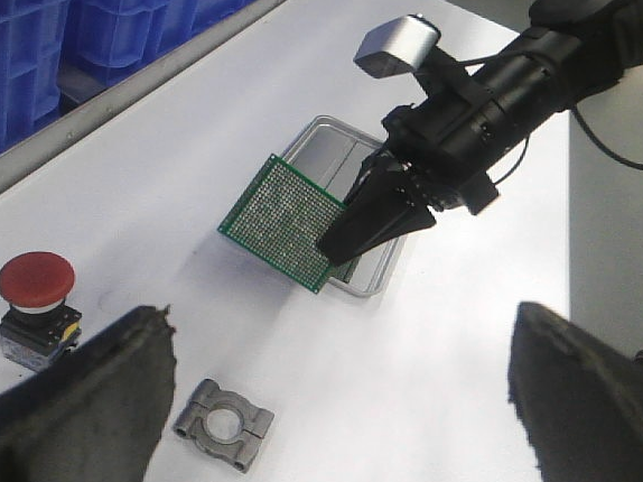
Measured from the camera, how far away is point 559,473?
91 mm

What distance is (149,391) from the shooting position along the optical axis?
10.0 centimetres

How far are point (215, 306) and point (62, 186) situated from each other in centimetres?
15.4

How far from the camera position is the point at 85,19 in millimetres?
448

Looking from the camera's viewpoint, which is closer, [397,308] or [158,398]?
[158,398]

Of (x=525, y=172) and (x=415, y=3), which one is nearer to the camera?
(x=525, y=172)

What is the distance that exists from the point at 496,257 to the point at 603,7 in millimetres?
279

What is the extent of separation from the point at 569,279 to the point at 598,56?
30.1cm

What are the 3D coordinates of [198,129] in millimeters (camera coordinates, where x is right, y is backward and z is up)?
(-120, -542, 110)

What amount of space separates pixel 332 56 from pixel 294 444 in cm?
53.1

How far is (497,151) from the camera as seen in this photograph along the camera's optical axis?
0.33m

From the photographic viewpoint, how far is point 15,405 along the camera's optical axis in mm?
77

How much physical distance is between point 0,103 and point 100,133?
13.0 centimetres

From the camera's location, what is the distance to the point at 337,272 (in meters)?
0.47

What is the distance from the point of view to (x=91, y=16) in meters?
0.45

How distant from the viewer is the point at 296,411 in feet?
1.23

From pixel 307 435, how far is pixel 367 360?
78mm

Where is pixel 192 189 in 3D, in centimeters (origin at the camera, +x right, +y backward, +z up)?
(-11.2, -48.2, 4.5)

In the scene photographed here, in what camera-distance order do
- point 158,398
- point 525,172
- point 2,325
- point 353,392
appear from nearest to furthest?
point 158,398, point 2,325, point 353,392, point 525,172

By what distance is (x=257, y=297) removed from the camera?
16.82 inches

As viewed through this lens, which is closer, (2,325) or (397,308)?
(2,325)

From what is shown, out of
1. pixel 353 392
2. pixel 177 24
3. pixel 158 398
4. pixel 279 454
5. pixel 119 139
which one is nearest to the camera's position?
pixel 158 398

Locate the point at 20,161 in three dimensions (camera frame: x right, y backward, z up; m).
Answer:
(-0.220, -0.411, 0.058)
